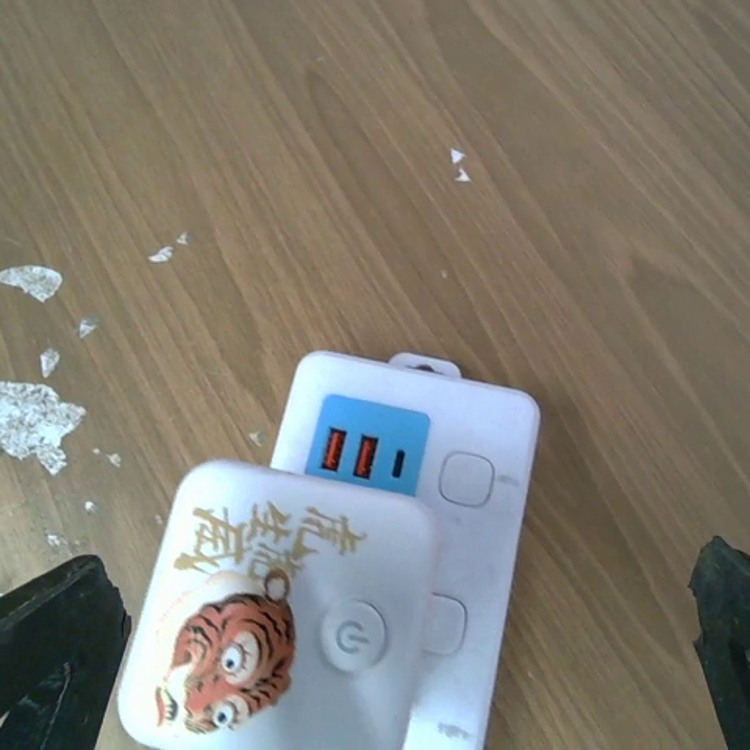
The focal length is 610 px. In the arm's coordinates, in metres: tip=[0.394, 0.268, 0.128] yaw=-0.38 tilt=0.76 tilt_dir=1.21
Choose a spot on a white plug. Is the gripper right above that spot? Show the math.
White plug: at (405, 428)
Going straight down, the gripper lands at: (410, 583)
Offset right in the image ≈ -0.002 m
Offset up in the image ≈ 0.043 m
Image right, in the arm's axes = (cos(yaw), sin(yaw)) = (cos(-0.38), sin(-0.38)) = (0.929, -0.371)
Image up, in the arm's axes = (-sin(yaw), cos(yaw)) = (0.371, 0.929)
Move = offset right × image right + offset up × image up = -0.002 × (0.929, -0.371) + 0.043 × (0.371, 0.929) = (0.014, 0.041) m
Target = tip + move = (0.394, 0.268) + (0.014, 0.041) = (0.408, 0.309) m
Distance to move = √(0.014² + 0.041²) = 0.043 m
Lined up (within 0.02 m)? 0.043 ≥ 0.02, so no
